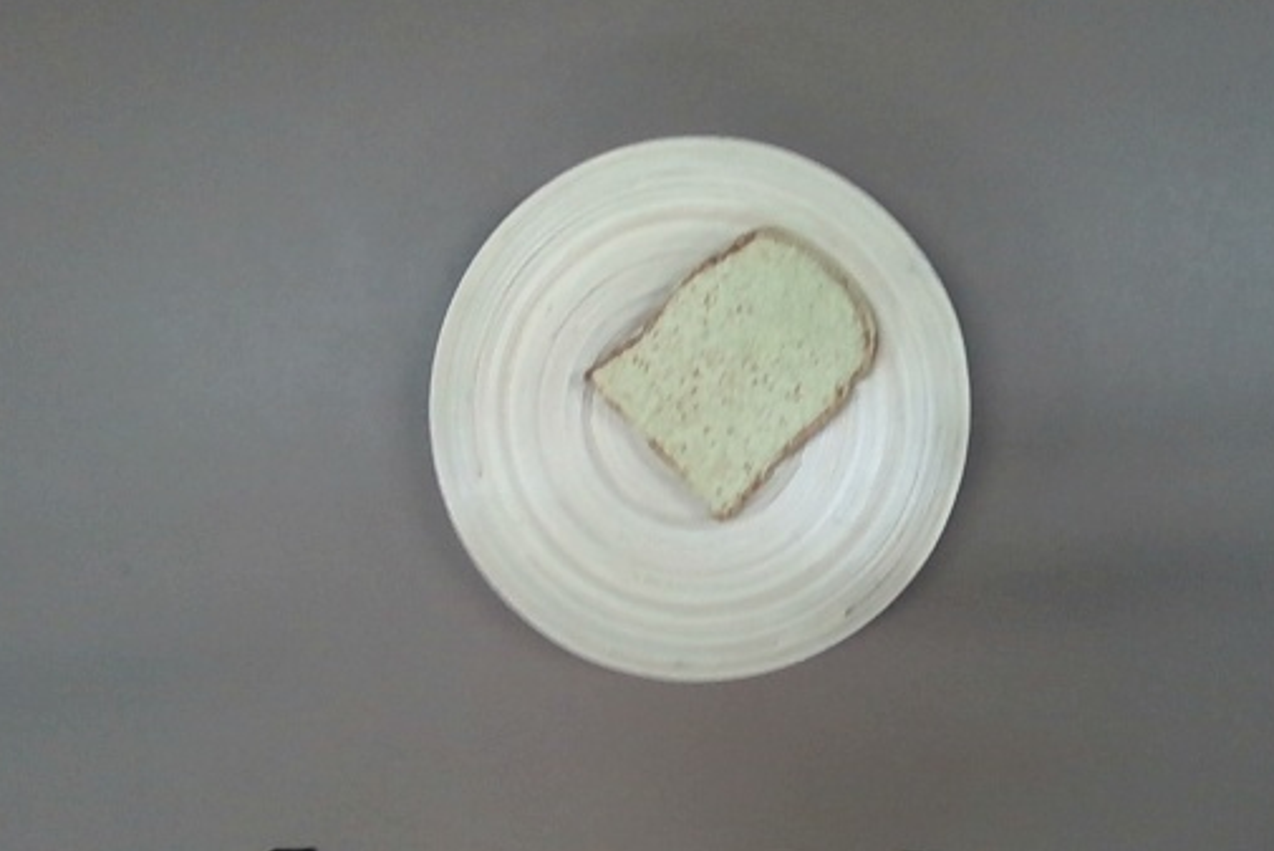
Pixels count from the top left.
How far off is the slice near x=755, y=352 from whoever took this picture?
1) 54.5 centimetres
2) 113.9 centimetres
3) 237.9 centimetres
-> 1
Determine whether the slice near x=755, y=352 is wider than 20 centimetres.
1) No
2) Yes
-> 1
Would you mind estimating how wide the plate near x=576, y=523 is?
1) 30.3 centimetres
2) 16.2 centimetres
-> 1
